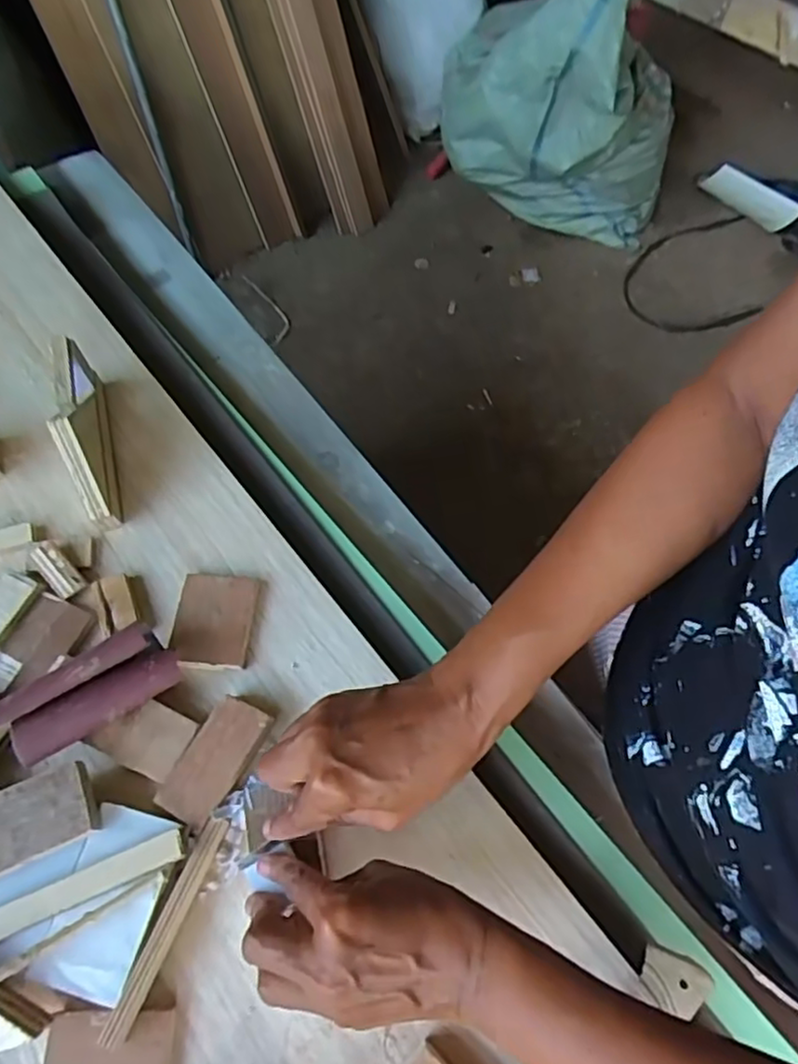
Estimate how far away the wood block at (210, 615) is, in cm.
45.0
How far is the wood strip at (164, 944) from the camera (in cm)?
36.5
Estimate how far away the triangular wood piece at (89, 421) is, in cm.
47.7
